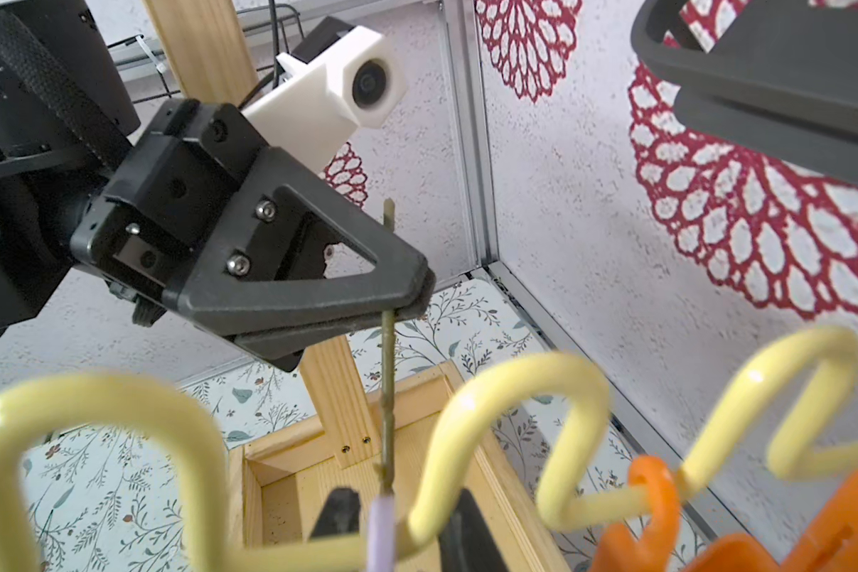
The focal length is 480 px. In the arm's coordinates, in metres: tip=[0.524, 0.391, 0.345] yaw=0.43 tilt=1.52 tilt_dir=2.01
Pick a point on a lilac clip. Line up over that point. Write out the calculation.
Lilac clip: at (378, 565)
Where the gripper would land: below the image
Offset right in the image: about 0.001 m
Offset up in the image: about -0.020 m (as if seen from straight overhead; perspective puts the point's pixel above the landing spot)
Image right, in the arm's axes = (cos(yaw), sin(yaw)) = (cos(0.43), sin(0.43)) = (0.909, 0.417)
Image up, in the arm's axes = (-sin(yaw), cos(yaw)) = (-0.417, 0.909)
Move = offset right * image right + offset up * image up = 0.001 * (0.909, 0.417) + (-0.020) * (-0.417, 0.909) = (0.009, -0.018) m
Target = tip + move = (0.524, 0.391) + (0.009, -0.018) = (0.533, 0.373) m
Length of the move = sqrt(0.009^2 + (-0.018)^2) = 0.02012 m
Already lined up (within 0.02 m)? 0.02012 >= 0.02, so no
